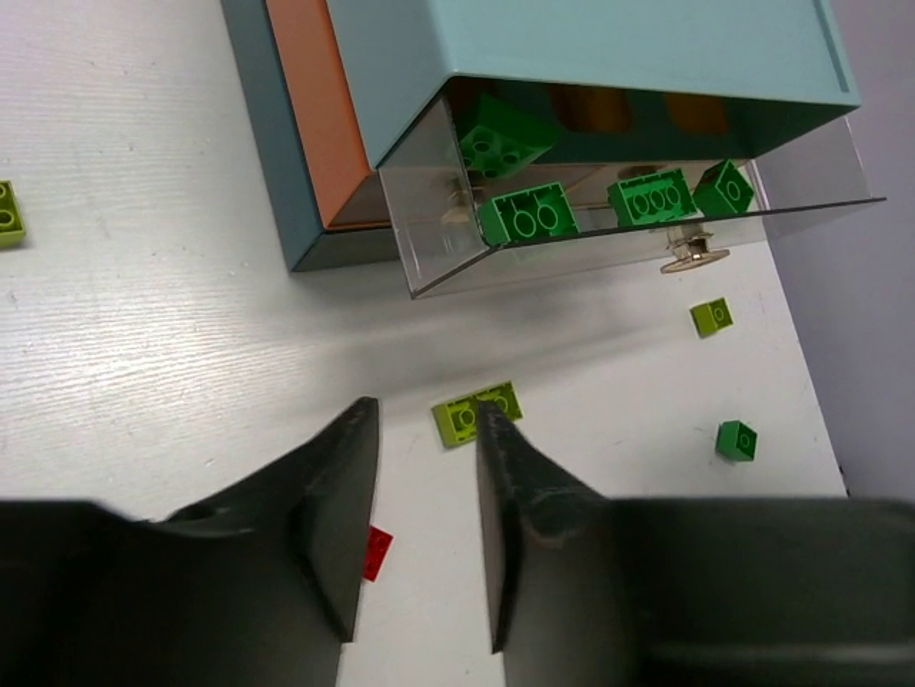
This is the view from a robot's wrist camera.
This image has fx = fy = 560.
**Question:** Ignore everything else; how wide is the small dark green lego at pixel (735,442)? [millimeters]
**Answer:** 38 mm

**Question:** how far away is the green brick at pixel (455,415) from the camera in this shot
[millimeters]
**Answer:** 422 mm

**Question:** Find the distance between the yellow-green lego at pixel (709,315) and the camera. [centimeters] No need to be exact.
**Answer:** 59 cm

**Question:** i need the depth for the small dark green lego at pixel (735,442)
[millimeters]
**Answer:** 564 mm

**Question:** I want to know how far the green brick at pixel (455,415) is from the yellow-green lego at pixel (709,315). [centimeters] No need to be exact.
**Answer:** 33 cm

